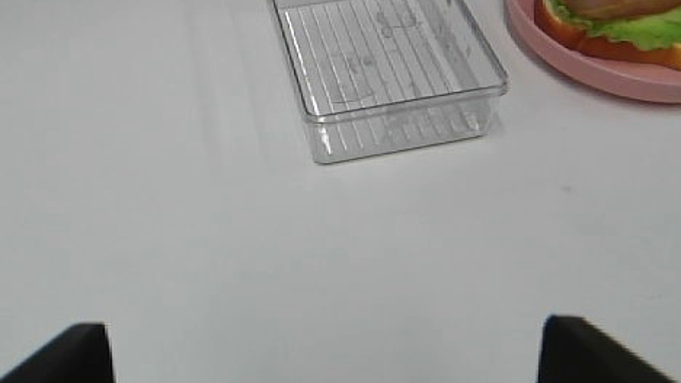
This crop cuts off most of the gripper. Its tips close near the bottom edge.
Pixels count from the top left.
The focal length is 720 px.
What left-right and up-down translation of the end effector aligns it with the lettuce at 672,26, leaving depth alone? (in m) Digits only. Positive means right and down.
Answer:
0.220, -0.003
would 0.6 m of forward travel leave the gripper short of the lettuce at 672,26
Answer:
Nope
